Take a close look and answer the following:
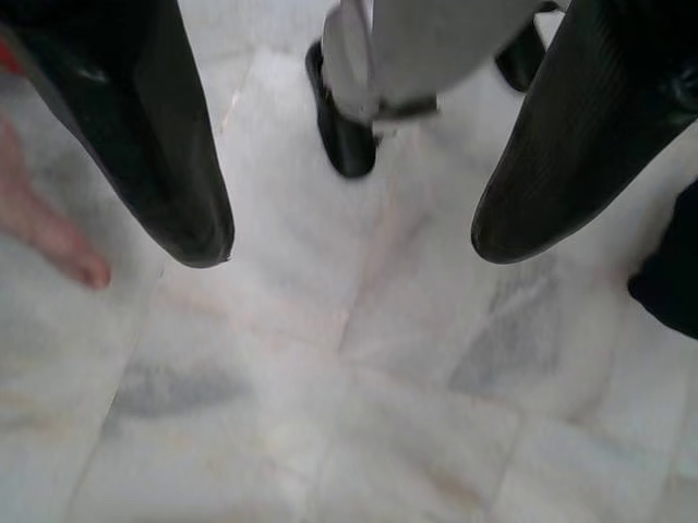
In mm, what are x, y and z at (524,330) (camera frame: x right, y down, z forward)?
(272, 94, 672)

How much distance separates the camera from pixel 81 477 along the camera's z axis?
2.010 ft

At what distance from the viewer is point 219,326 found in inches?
24.52

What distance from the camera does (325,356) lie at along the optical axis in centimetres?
64.0

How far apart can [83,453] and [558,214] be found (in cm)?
72.5

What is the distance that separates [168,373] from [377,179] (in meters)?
0.409

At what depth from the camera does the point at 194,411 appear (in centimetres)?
62.3

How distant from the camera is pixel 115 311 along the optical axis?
0.606 meters

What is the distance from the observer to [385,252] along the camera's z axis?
64.3 cm

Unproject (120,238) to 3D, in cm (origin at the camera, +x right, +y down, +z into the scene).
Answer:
(-31.5, -4.5, 60.0)

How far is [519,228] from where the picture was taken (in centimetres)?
8.8

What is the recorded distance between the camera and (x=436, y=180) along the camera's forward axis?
25.58 inches

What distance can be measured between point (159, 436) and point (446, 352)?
0.435 m

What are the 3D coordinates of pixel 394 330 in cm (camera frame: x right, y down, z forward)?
(6.8, 9.0, 64.9)

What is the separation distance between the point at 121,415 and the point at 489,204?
665 mm

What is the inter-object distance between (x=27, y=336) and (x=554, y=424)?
31.07 inches

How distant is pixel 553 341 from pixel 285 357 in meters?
0.416

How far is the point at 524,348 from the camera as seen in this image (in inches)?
26.51
